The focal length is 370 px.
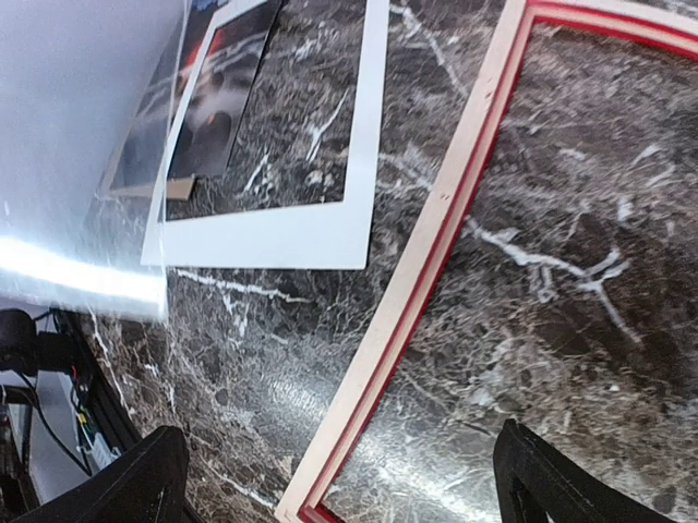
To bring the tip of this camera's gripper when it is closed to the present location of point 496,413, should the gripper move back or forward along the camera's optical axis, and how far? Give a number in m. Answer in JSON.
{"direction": "forward", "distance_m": 0.093}

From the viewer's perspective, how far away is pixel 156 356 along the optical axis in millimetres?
360

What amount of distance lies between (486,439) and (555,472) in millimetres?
140

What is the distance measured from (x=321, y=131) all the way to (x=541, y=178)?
181 mm

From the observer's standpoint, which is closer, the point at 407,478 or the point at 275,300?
the point at 407,478

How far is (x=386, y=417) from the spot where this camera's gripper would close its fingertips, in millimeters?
138

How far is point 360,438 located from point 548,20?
331 millimetres

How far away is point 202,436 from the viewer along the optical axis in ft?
0.989

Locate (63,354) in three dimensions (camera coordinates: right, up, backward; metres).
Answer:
(-0.415, -0.139, -0.447)

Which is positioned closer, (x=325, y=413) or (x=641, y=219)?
(x=641, y=219)

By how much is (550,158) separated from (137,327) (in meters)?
0.437

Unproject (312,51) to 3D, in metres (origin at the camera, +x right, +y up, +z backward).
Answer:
(-0.026, 0.211, -0.334)

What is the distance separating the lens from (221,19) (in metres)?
0.459

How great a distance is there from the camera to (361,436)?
0.226m

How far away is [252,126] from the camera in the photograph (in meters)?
0.353

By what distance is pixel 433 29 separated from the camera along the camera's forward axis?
0.264 m

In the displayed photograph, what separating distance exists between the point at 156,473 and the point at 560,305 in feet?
0.661

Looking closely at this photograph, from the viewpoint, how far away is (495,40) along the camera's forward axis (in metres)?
0.212

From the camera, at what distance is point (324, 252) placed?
27.2cm

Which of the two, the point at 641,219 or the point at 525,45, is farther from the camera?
the point at 525,45

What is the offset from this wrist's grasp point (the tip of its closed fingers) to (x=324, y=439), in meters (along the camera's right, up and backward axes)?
(-0.009, -0.060, -0.124)

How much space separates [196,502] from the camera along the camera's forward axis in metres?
0.290

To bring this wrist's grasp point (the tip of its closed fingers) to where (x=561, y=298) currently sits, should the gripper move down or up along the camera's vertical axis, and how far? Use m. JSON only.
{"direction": "up", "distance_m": 0.032}

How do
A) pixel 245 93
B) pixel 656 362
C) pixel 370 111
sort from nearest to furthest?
pixel 656 362 < pixel 370 111 < pixel 245 93

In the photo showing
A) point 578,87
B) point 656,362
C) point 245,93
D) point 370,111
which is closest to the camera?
point 656,362

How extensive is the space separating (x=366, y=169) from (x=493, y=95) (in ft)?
0.346

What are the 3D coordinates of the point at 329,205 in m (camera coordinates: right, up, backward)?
(-0.007, 0.043, -0.279)
